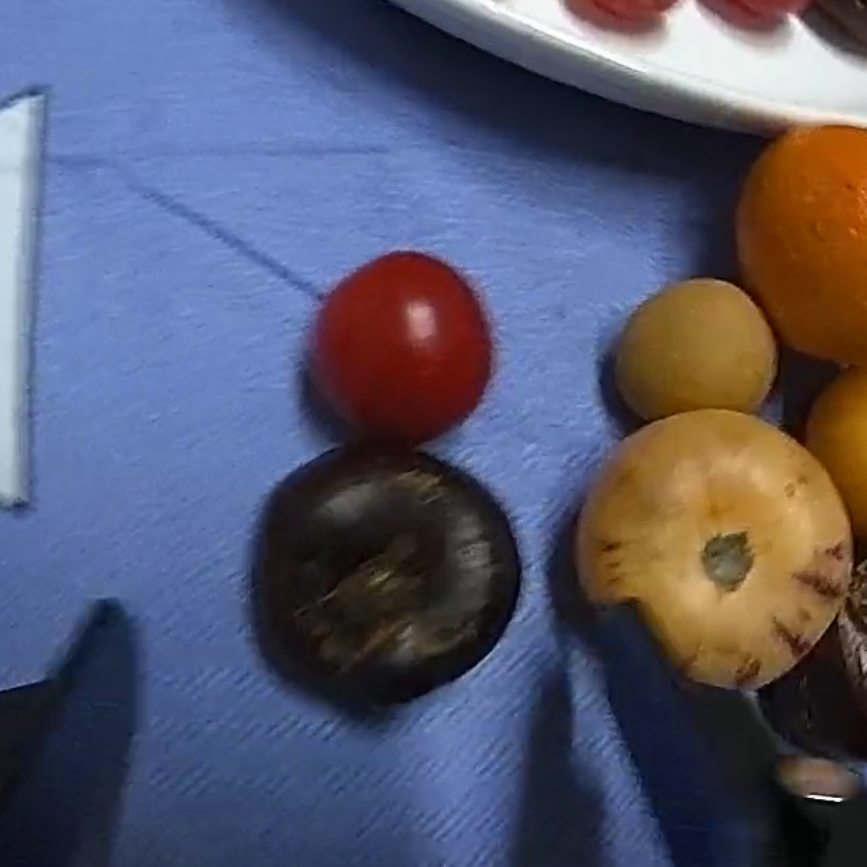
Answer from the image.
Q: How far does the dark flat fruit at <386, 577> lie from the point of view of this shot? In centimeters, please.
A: about 12.1 centimeters
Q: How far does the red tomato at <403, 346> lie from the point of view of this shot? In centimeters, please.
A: about 12.7 centimeters
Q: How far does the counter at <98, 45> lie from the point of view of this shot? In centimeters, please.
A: about 17.0 centimeters
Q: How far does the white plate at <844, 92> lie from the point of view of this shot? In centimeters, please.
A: about 18.0 centimeters
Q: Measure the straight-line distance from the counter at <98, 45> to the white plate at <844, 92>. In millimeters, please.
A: about 183 millimeters
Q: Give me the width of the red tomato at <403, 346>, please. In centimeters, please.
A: about 3.0 centimeters
